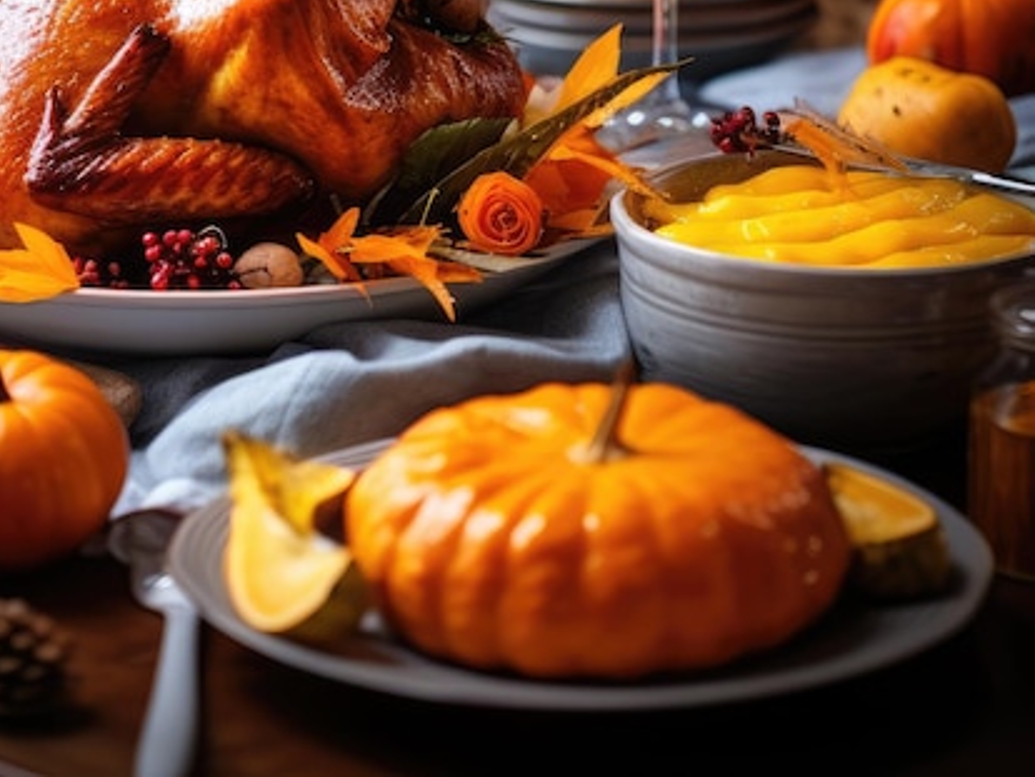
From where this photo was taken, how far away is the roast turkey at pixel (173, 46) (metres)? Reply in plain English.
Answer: The roast turkey at pixel (173, 46) sits about 1.40 metres away.
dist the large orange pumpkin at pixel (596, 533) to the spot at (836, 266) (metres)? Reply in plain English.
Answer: I'd say 0.19 metres.
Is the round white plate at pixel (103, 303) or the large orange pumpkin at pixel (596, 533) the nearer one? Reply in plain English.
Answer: The large orange pumpkin is nearer the lens.
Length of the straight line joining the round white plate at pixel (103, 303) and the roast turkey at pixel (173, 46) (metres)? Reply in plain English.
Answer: My estimate is 0.10 metres.
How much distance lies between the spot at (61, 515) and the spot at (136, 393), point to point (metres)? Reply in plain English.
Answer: Roughly 0.10 metres.
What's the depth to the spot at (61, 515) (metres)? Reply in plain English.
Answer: 1.26 metres.
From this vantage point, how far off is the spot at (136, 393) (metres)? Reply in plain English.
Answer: Estimated at 1.35 metres.
